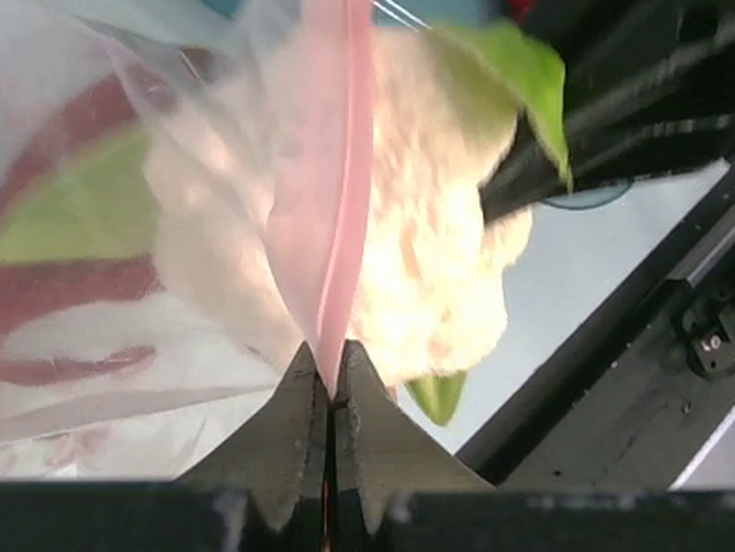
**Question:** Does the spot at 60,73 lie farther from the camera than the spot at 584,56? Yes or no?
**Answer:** yes

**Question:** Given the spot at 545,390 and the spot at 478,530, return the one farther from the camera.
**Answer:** spot at 545,390

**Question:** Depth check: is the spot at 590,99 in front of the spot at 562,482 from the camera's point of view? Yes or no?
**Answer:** yes

